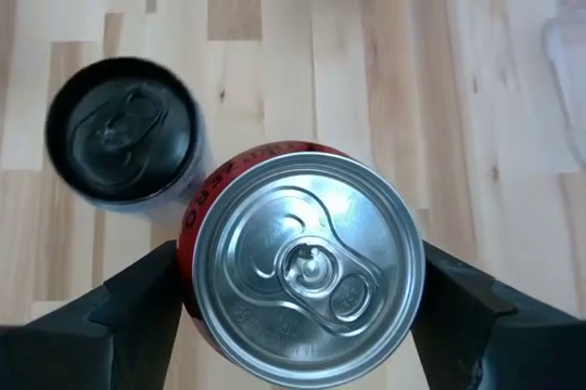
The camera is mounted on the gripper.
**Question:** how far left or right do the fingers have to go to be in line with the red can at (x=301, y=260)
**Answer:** right by 2 mm

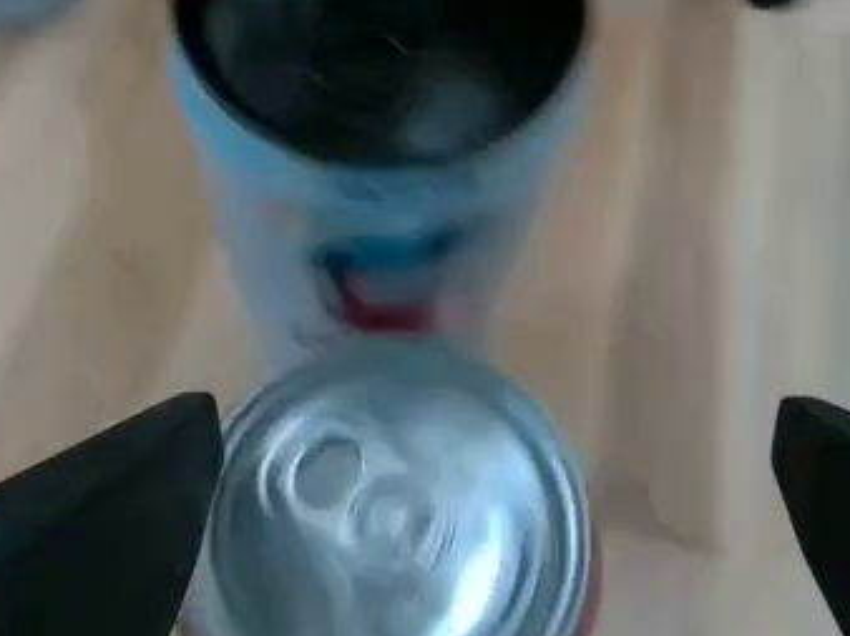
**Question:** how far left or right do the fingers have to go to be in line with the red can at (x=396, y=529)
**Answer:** left by 14 mm

